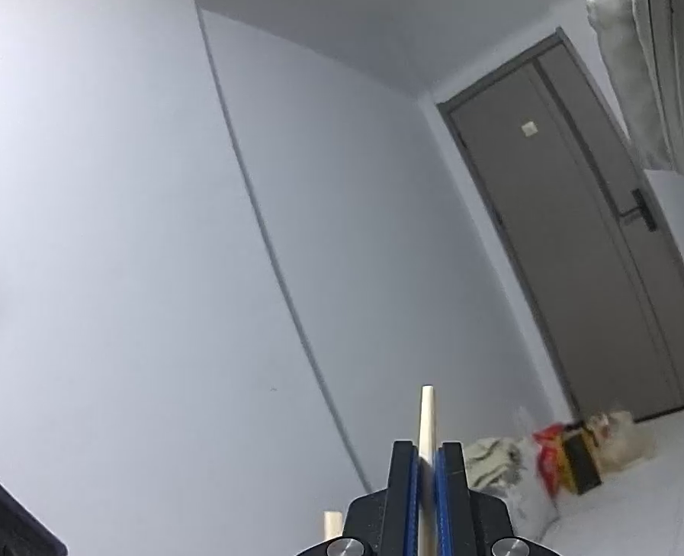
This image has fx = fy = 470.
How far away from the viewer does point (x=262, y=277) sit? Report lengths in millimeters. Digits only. 1341
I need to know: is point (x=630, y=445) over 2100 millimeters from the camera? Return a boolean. false
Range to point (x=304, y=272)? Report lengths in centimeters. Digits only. 146.6
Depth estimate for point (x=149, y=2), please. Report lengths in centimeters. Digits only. 145.4
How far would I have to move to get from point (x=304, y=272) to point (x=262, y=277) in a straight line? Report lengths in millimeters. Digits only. 167
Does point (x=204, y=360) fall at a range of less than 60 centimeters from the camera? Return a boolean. false
